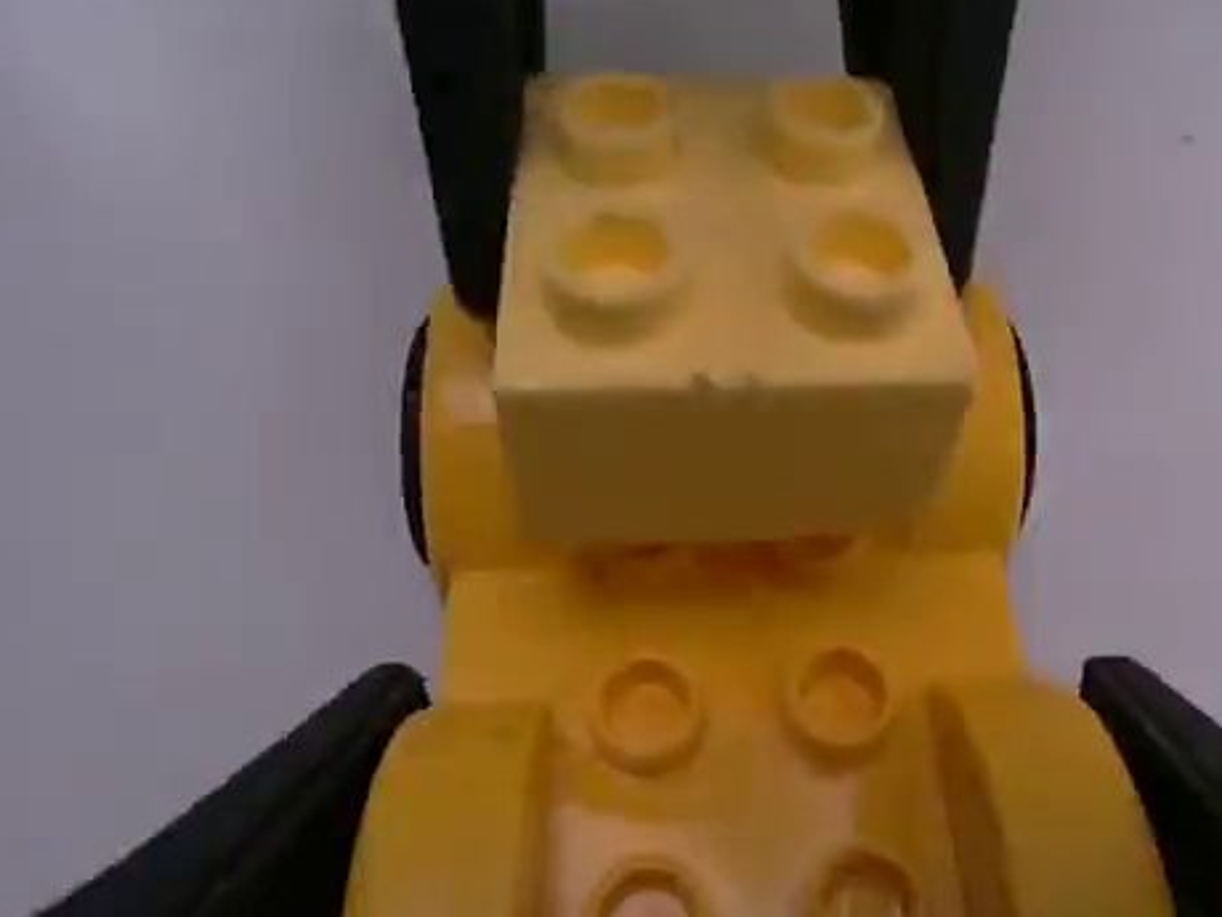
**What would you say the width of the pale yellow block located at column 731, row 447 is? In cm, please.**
Roughly 3.2 cm.

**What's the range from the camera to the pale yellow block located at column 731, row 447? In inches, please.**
Roughly 2.8 in.

